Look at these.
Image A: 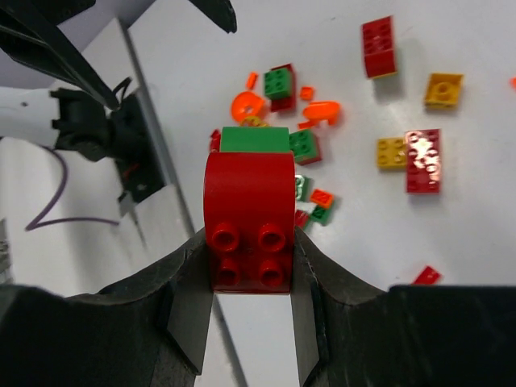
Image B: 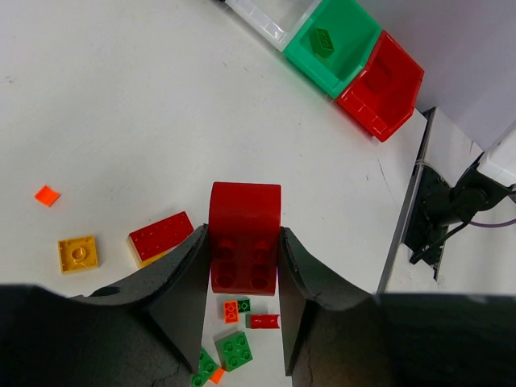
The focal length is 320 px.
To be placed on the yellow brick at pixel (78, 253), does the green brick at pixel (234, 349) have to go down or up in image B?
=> Up.
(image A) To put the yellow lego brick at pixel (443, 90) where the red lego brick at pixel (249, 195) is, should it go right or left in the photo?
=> Left.
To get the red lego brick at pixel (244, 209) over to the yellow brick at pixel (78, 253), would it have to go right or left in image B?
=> Left.
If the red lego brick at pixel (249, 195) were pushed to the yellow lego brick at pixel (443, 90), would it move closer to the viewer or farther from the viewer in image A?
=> Farther.
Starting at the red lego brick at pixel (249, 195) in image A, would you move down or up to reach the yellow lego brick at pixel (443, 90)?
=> Up.
